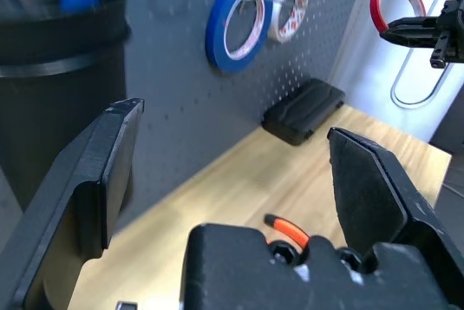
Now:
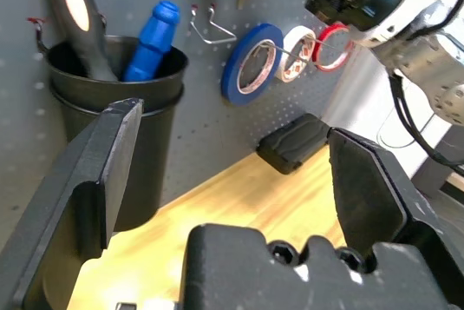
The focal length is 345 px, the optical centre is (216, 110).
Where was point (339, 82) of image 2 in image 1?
[343, 40]
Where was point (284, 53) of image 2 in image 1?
[275, 7]
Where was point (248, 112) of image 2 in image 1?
[244, 81]
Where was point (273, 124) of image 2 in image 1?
[276, 94]
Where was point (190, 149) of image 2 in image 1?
[182, 130]
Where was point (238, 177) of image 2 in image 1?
[245, 156]
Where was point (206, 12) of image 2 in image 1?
out of view
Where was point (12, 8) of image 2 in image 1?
out of view
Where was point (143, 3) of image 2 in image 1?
out of view
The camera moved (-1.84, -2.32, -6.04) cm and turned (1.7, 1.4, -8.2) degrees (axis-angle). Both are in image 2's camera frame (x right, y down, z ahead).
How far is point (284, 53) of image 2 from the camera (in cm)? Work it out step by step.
Match in image 1: (275, 7)
Lens distortion: small
Corrected for the turn = (275, 7) rotated by (-1.7, -1.4, 8.2) degrees = (279, 27)
Parallax in y = 27 − 53 = -26 px
Pixels from centre = 27 − 110 = -83 px
Depth = (focal length × move down − pixels from centre × move ahead) / parallax = (345 × (-2.32) − (-83) × (-6.04)) / (-26) = (-800.4 − 501.32) / (-26) = -1301.72 / (-26) = 50.1 cm
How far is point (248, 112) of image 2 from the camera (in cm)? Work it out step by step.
Match in image 1: (244, 81)
Lens distortion: small
Corrected for the turn = (244, 81) rotated by (-1.7, -1.4, 8.2) degrees = (239, 95)
Parallax in y = 95 − 112 = -17 px
Pixels from centre = 95 − 110 = -15 px
Depth = (focal length × move down − pixels from centre × move ahead) / parallax = (345 × (-2.32) − (-15) × (-6.04)) / (-17) = (-800.4 − 90.6) / (-17) = -891 / (-17) = 52.4 cm
